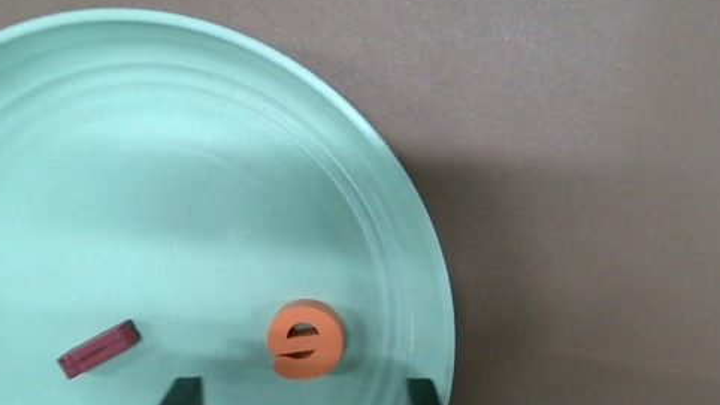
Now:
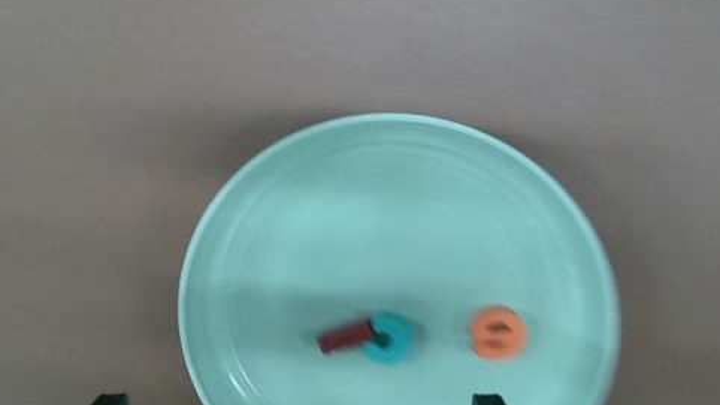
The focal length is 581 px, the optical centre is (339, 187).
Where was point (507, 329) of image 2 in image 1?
[316, 334]
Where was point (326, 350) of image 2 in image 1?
[71, 373]
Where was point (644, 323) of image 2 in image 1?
[505, 322]
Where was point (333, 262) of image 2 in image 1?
[75, 244]
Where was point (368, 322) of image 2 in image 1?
[126, 329]
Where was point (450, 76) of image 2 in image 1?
out of view
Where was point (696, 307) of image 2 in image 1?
[573, 296]
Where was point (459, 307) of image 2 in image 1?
[250, 304]
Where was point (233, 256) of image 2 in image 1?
out of view
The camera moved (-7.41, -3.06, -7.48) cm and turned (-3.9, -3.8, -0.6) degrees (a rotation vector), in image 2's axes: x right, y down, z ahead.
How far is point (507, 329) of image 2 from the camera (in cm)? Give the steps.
In image 1: (316, 334)
Lens distortion: small
Corrected for the turn = (316, 334) rotated by (3.9, 3.8, 0.6) degrees = (353, 292)
Disparity in x = 353 - 507 = -154 px
Pixels from centre = 353 - 339 = 14 px
Depth = (focal length * move right - pixels from centre * move ahead) / disparity = (581 * (-7.41) - 14 * (-7.48)) / (-154) = (-4305.21 - (-104.72)) / (-154) = -4200.49 / (-154) = 27.3 cm
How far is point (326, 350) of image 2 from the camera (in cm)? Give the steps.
In image 1: (71, 373)
Lens distortion: small
Corrected for the turn = (71, 373) rotated by (3.9, 3.8, 0.6) degrees = (119, 323)
Disparity in x = 119 - 326 = -207 px
Pixels from centre = 119 - 339 = -220 px
Depth = (focal length * move right - pixels from centre * move ahead) / disparity = (581 * (-7.41) - (-220) * (-7.48)) / (-207) = (-4305.21 - 1645.6) / (-207) = -5950.81 / (-207) = 28.7 cm
